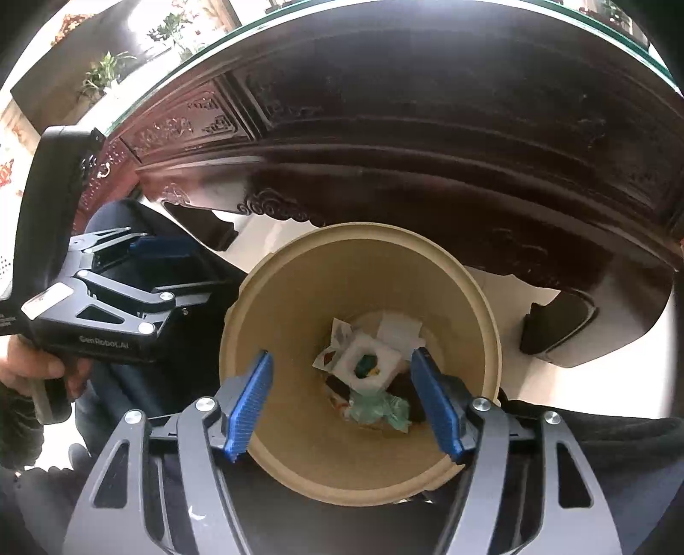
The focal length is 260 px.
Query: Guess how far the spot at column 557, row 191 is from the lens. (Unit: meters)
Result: The camera is separated from the spot at column 557, row 191 by 0.144 meters.
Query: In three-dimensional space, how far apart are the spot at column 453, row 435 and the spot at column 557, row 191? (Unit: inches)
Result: The spot at column 453, row 435 and the spot at column 557, row 191 are 7.8 inches apart.
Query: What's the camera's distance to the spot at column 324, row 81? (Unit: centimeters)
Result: From the lens, the spot at column 324, row 81 is about 16.5 centimeters away.
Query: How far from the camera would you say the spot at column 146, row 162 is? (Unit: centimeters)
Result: The range from the camera to the spot at column 146, row 162 is 41.5 centimeters.
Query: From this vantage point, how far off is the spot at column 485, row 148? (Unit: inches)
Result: In this image, the depth of the spot at column 485, row 148 is roughly 6.2 inches.
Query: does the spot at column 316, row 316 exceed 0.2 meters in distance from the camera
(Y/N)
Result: Y
